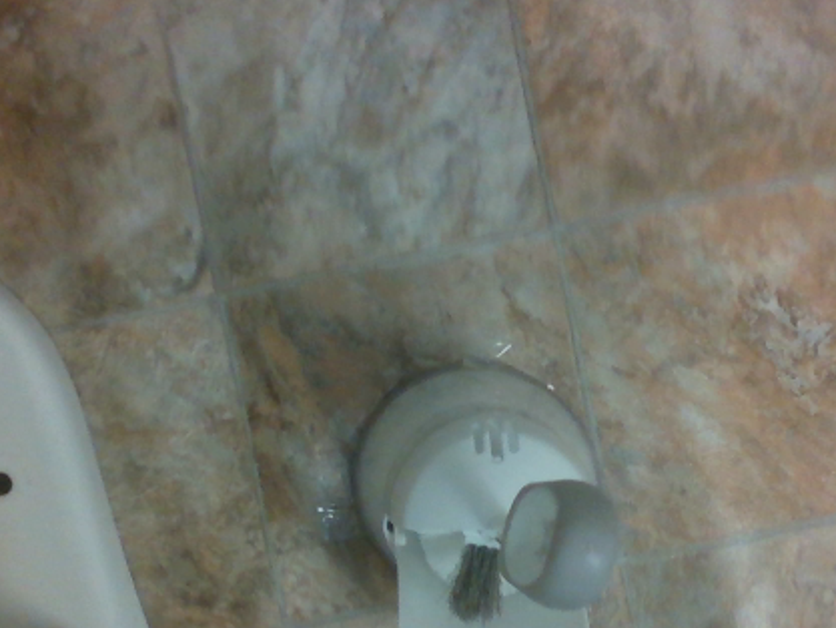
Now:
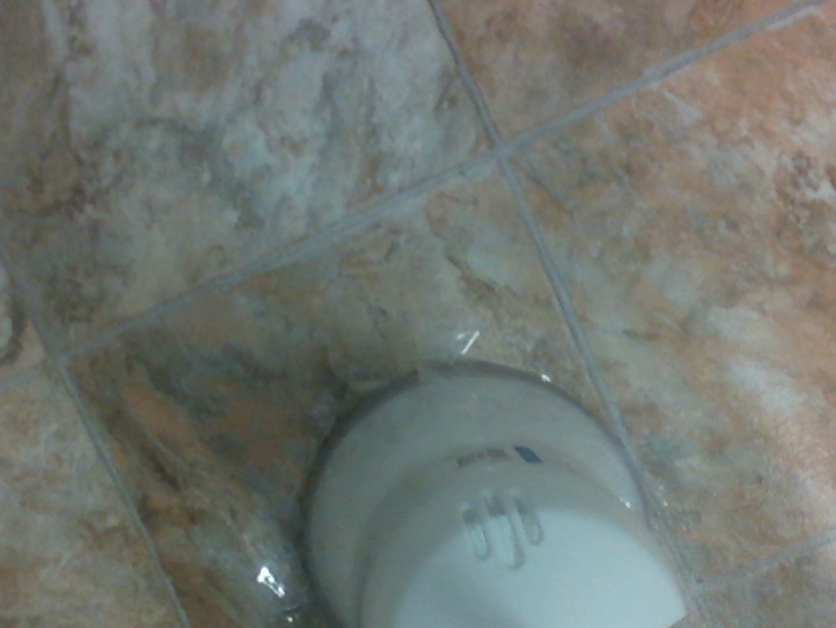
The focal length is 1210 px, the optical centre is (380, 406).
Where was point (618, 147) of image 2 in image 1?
[635, 243]
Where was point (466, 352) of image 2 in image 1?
[499, 356]
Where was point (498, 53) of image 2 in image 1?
[568, 166]
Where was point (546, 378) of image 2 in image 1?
[551, 387]
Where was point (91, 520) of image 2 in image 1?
[213, 411]
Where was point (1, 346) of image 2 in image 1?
[185, 278]
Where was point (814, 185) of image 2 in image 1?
[765, 299]
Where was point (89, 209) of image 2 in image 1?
[268, 204]
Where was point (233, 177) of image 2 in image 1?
[370, 205]
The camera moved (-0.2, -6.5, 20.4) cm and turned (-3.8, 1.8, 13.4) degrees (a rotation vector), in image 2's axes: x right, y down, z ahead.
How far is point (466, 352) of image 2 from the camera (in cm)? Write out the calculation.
Same point in image 1: (499, 356)
Lens distortion: small
With the camera's turn undone = (499, 356) rotated by (3.8, -1.8, -13.4) degrees = (437, 254)
Parallax in y = 254 − 352 = -98 px
Pixels from centre = 254 − 406 = -152 px
Depth = (focal length × move down − pixels from centre × move ahead) ÷ parallax = (1210 × (-6.5) − (-152) × 20.4) ÷ (-98) = (-7865 − (-3100.8)) ÷ (-98) = -4764.2 ÷ (-98) = 48.6 cm
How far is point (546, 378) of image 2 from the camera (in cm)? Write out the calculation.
Same point in image 1: (551, 387)
Lens distortion: small
With the camera's turn undone = (551, 387) rotated by (3.8, -1.8, -13.4) degrees = (495, 273)
Parallax in y = 273 − 378 = -105 px
Pixels from centre = 273 − 406 = -133 px
Depth = (focal length × move down − pixels from centre × move ahead) ÷ parallax = (1210 × (-6.5) − (-133) × 20.4) ÷ (-105) = (-7865 − (-2713.2)) ÷ (-105) = -5151.8 ÷ (-105) = 49.1 cm
